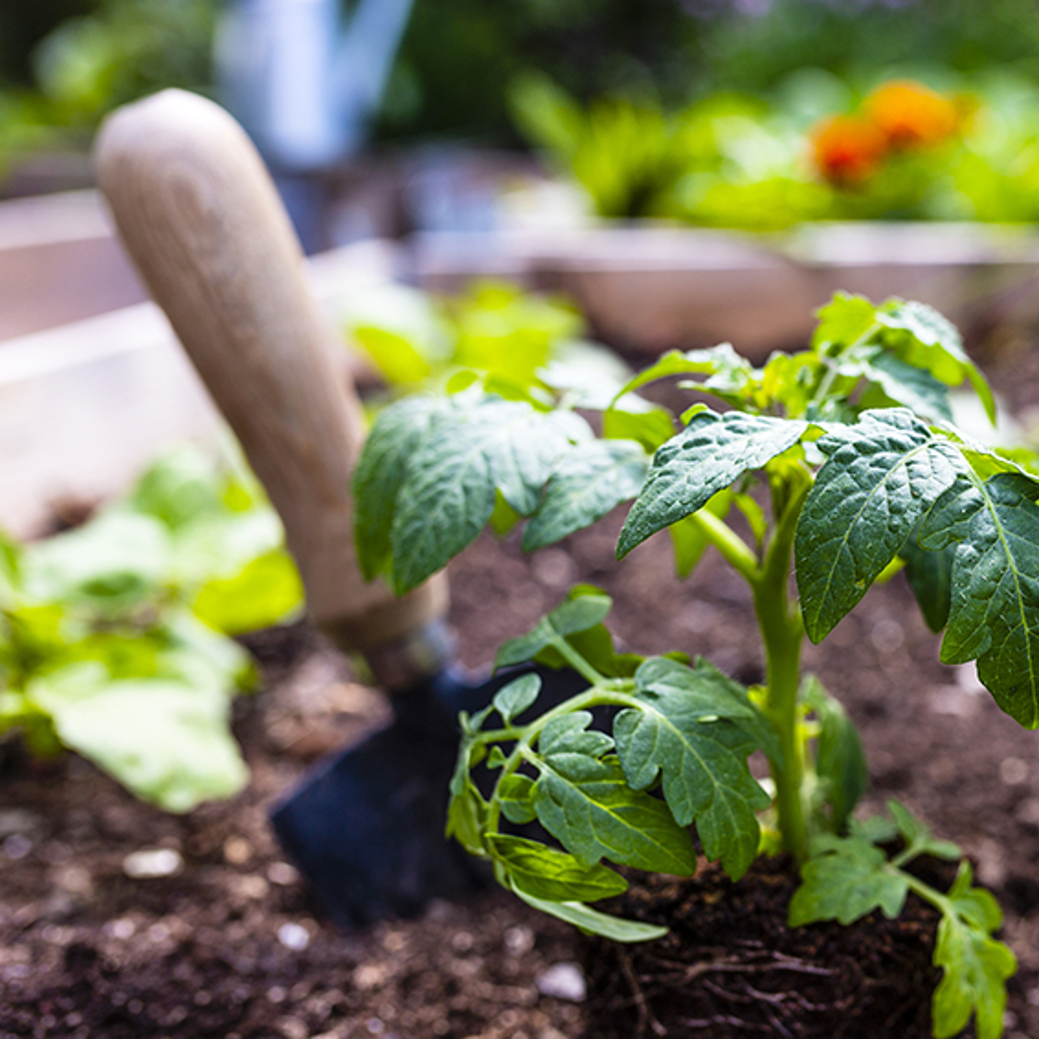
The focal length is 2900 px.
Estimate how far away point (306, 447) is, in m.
0.616
